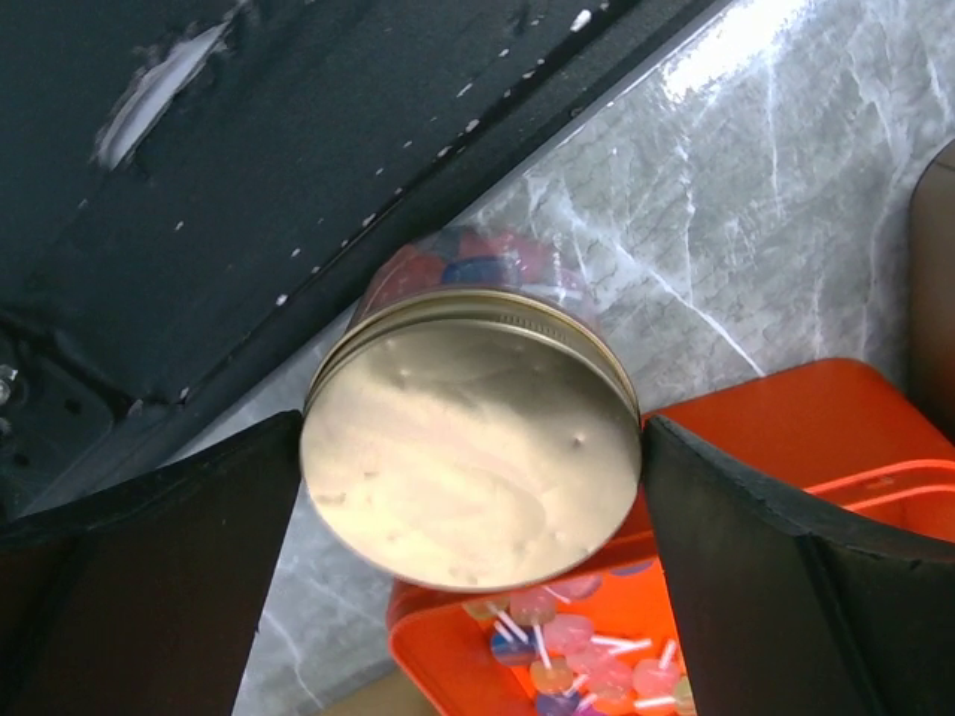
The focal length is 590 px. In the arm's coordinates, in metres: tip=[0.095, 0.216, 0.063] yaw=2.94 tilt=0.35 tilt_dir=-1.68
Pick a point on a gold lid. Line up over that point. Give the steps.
Gold lid: at (475, 433)
Going straight down, the gripper lands at: (468, 428)
Offset right in the image ≈ 0.003 m
Offset up in the image ≈ 0.011 m
Image right, in the arm's axes = (cos(yaw), sin(yaw)) = (cos(2.94), sin(2.94)) = (-0.980, 0.200)
Image up, in the arm's axes = (-sin(yaw), cos(yaw)) = (-0.200, -0.980)
Move = offset right · image right + offset up · image up = 0.003 · (-0.980, 0.200) + 0.011 · (-0.200, -0.980) = (-0.005, -0.010) m
Goal = tip + move = (0.095, 0.216) + (-0.005, -0.010) = (0.090, 0.206) m
Length of the move = √((-0.005)² + (-0.010)²) = 0.011 m
Lined up before moving (within 0.02 m)? 0.011 < 0.02, so yes
